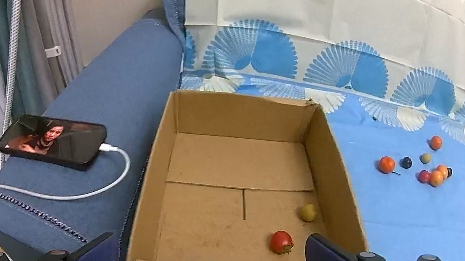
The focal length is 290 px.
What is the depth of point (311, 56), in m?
0.723
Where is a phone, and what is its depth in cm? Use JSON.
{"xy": [66, 143], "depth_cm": 34.2}
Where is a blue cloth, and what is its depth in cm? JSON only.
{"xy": [122, 90], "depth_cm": 47.4}
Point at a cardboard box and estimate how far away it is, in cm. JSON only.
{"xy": [233, 167], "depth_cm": 52.4}
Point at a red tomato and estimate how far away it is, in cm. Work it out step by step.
Pixel: (280, 243)
Endpoints: (276, 253), (286, 232)
Size in the image = sqrt((286 - 276)^2 + (253 - 232)^2) = 23 px
Actual size: about 3.4 cm
Depth = focal length * actual size / size in the image = 290 * 3.4 / 23 = 42.9 cm
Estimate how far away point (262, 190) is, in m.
0.493
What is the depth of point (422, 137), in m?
0.657
